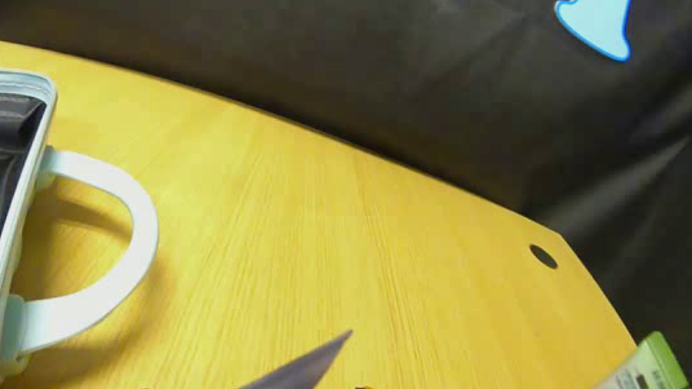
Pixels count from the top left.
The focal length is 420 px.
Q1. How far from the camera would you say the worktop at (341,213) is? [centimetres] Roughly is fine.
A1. Looks like 39 centimetres.

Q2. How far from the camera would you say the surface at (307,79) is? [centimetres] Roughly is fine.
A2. Looks like 51 centimetres.

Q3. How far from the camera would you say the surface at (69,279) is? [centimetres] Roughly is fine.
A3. Looks like 18 centimetres.

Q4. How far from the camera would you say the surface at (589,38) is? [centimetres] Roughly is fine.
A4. Looks like 48 centimetres.

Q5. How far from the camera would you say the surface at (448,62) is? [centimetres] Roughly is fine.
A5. Looks like 51 centimetres.

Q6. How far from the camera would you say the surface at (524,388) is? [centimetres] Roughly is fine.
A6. Looks like 26 centimetres.

